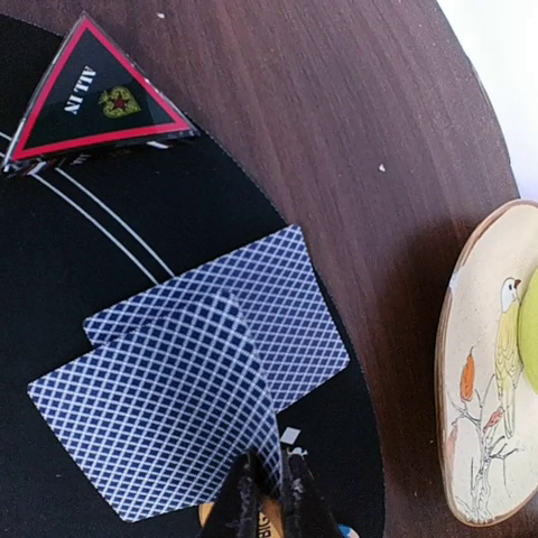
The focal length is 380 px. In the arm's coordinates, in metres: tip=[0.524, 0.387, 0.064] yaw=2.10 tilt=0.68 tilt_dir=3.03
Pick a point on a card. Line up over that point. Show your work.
Card: pixel (154, 411)
Where the gripper would land: (237, 443)
Gap right in the picture ≈ -0.024 m
Gap up in the picture ≈ 0.010 m
Picture right, in the arm's axes = (cos(yaw), sin(yaw)) = (cos(2.10), sin(2.10)) = (-0.505, 0.863)
Picture up, in the arm's axes = (-sin(yaw), cos(yaw)) = (-0.863, -0.505)
Move = gap right × picture right + gap up × picture up = -0.024 × (-0.505, 0.863) + 0.010 × (-0.863, -0.505) = (0.003, -0.026) m
New position = tip + move = (0.524, 0.387) + (0.003, -0.026) = (0.527, 0.361) m
Length of the move = √(0.003² + (-0.026)²) = 0.026 m
Lined up before the move (within 0.02 m)? 0.026 ≥ 0.02, so no
